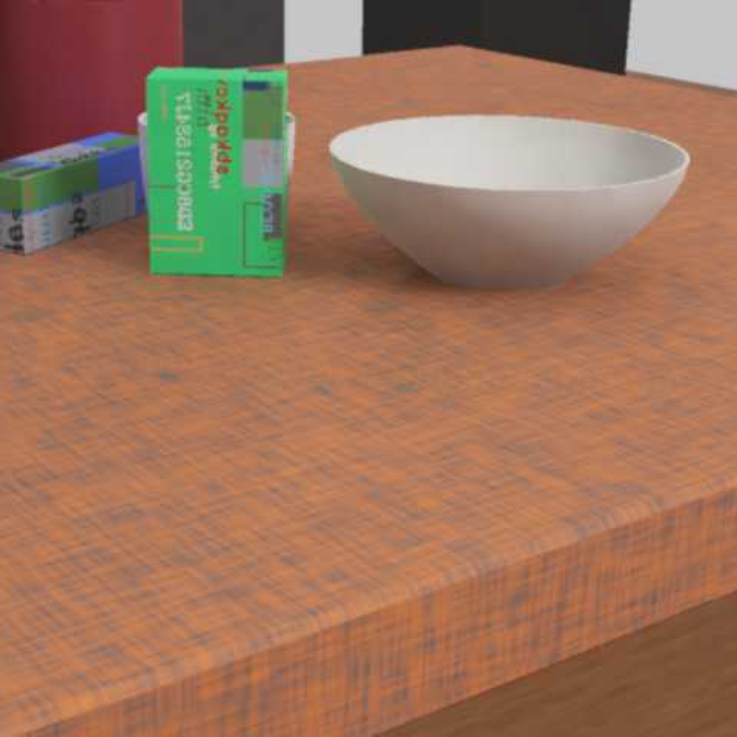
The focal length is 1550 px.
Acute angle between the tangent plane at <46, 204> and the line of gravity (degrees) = 0°
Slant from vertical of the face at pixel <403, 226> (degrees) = 39°
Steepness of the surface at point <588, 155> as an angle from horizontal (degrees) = 60°
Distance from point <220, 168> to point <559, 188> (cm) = 11.6 centimeters
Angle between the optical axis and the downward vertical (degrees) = 70°
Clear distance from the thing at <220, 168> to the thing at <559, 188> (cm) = 1.3 centimeters
